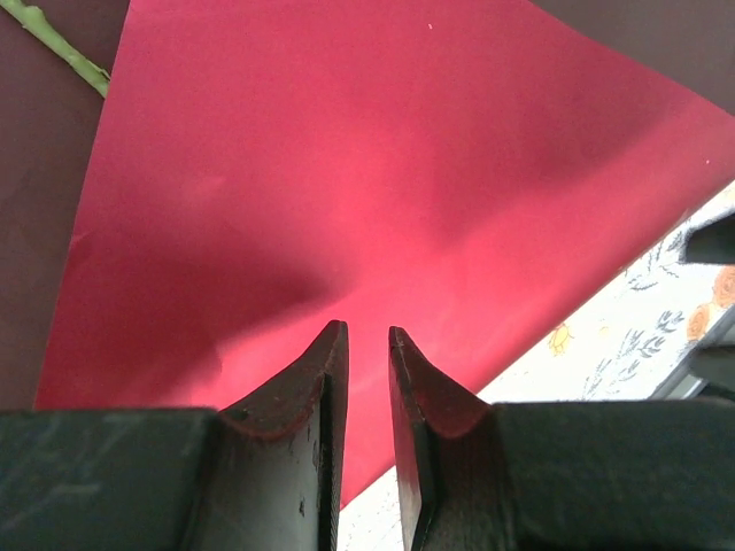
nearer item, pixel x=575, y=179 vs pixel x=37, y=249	pixel x=37, y=249
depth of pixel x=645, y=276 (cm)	28.3
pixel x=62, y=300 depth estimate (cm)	14.2
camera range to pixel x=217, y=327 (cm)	16.5
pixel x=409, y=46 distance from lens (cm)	16.8
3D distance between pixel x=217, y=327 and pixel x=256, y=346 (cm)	1.7
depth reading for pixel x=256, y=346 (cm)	17.4
